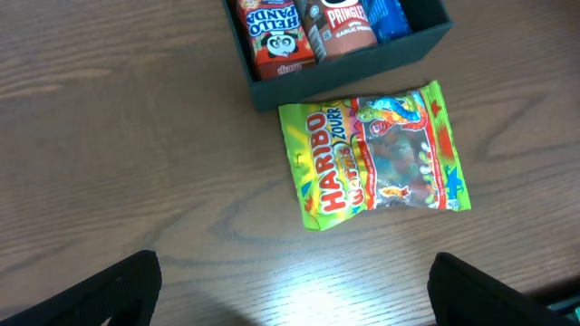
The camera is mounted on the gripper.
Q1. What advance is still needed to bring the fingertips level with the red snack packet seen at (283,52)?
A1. approximately 9.7 inches

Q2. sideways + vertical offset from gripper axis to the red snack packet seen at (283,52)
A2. 0.4 inches to the left, then 1.6 inches up

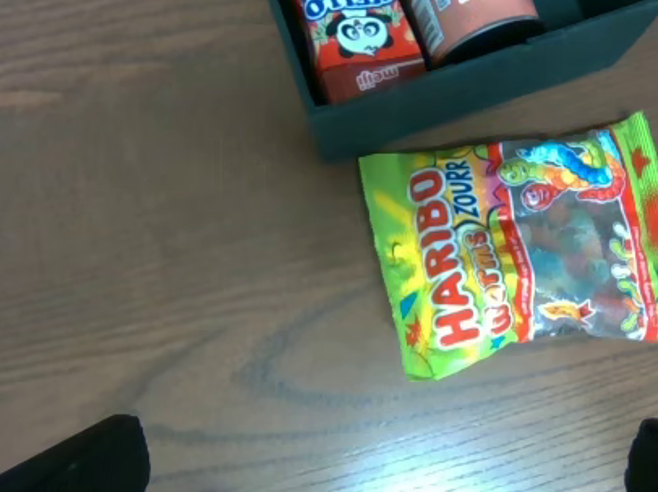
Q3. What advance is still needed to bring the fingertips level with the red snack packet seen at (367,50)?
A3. approximately 9.7 inches

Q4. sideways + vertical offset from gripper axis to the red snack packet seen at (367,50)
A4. 0.4 inches to the left, then 1.9 inches up

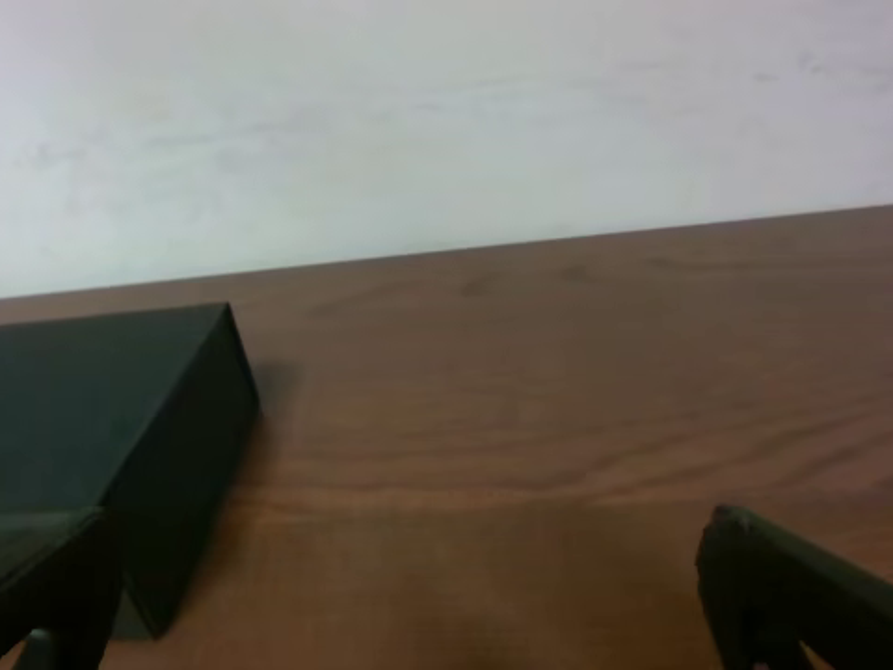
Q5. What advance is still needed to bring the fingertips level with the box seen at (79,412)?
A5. approximately 7.4 inches

